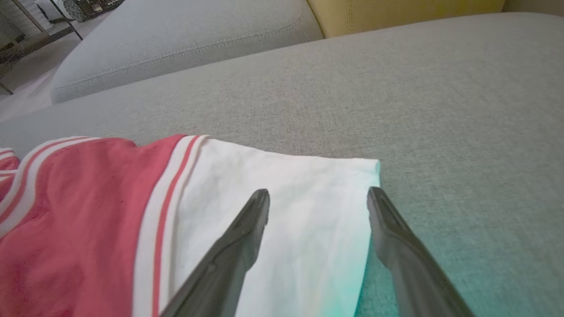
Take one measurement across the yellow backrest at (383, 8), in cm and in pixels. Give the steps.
True size ≈ 34.9 cm
Opposite edges: (311, 8), (502, 8)
Size in the image = 502 - 311 = 191 px
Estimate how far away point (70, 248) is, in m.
0.114
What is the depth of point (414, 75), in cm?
19.6
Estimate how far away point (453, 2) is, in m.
0.377
